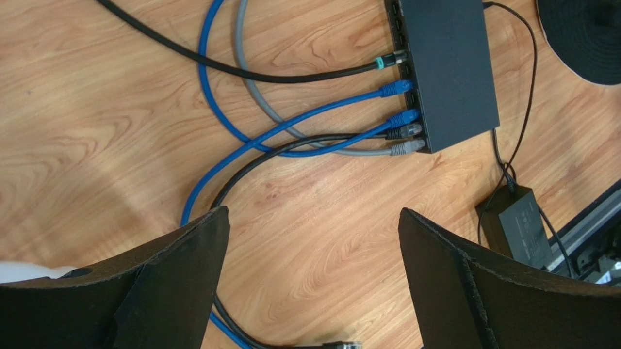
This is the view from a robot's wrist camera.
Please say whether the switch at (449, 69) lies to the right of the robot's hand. Yes
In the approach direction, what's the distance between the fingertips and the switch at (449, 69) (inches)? Approximately 8.1in
